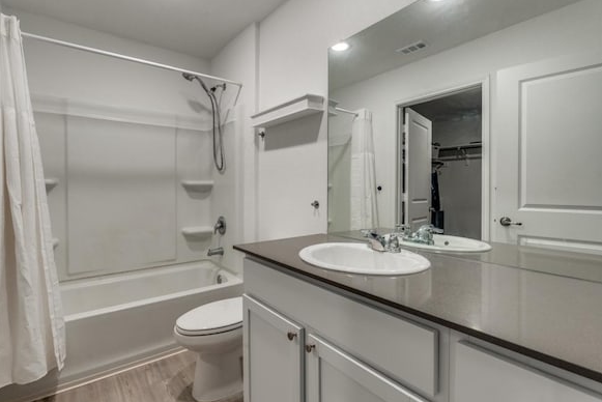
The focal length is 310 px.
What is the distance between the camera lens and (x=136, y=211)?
8.80 feet

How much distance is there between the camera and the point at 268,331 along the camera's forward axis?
50.1 inches

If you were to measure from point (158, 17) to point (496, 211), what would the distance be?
2517mm

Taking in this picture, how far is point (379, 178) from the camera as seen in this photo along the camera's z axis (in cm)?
158

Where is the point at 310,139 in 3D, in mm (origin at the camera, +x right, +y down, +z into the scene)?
(58, -392, 1950)

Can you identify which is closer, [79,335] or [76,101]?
[79,335]

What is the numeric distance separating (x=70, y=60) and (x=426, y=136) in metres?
2.67

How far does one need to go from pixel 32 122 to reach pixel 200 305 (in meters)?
1.51

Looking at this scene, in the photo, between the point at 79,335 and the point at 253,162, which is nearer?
the point at 79,335

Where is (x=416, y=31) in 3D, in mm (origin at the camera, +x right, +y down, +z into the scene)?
(526, -776, 1417)

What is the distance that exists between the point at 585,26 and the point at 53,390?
9.66 ft

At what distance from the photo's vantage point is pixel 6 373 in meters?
1.50

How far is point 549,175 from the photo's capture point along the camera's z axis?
3.47 feet

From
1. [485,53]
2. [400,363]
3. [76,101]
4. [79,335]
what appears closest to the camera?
[400,363]

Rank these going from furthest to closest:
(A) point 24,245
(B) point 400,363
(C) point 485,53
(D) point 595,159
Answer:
(A) point 24,245 → (C) point 485,53 → (D) point 595,159 → (B) point 400,363

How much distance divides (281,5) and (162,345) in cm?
249

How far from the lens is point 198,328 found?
1.61 meters

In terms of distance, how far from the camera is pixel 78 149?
2.39 m

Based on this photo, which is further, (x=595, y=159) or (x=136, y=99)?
(x=136, y=99)

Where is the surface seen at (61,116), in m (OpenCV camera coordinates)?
(-1.84, -0.65, 2.32)

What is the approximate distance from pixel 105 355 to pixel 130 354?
14cm

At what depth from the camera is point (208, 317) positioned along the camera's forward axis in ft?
5.73

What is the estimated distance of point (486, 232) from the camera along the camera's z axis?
48.0 inches
